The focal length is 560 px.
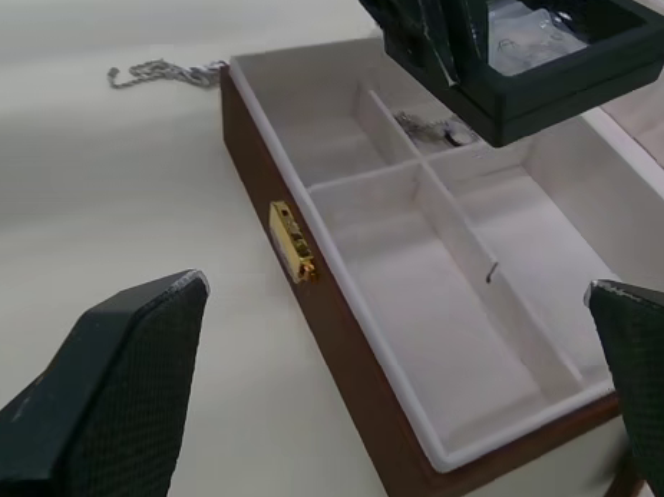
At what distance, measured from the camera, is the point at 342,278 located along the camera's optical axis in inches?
8.61

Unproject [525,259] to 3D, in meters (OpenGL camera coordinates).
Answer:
(0.101, -0.006, -0.291)

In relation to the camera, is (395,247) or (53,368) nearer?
(53,368)

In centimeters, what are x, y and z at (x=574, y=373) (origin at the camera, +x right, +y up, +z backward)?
(10.0, -5.2, -22.8)

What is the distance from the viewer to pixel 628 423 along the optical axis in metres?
0.090

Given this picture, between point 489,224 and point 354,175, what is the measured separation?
8.0cm

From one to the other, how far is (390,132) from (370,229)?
0.062 metres

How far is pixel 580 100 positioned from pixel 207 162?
21.5 cm

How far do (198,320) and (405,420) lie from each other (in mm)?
114

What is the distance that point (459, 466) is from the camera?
18.9 centimetres

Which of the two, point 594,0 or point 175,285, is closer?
point 175,285

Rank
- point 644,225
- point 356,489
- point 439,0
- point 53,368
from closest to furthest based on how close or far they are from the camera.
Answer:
1. point 53,368
2. point 439,0
3. point 356,489
4. point 644,225

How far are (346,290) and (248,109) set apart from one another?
0.374 ft

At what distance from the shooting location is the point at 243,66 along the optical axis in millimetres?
301

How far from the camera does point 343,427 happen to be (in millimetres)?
235

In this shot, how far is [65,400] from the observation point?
62 millimetres

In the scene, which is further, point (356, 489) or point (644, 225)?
point (644, 225)

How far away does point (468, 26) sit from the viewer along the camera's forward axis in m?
0.152

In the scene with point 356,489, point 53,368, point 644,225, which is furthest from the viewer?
point 644,225

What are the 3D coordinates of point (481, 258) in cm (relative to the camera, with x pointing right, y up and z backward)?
(7.3, -0.5, -27.1)

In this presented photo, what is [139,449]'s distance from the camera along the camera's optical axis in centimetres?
7.2

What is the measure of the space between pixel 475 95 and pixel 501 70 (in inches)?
0.70

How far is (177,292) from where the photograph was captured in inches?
3.54
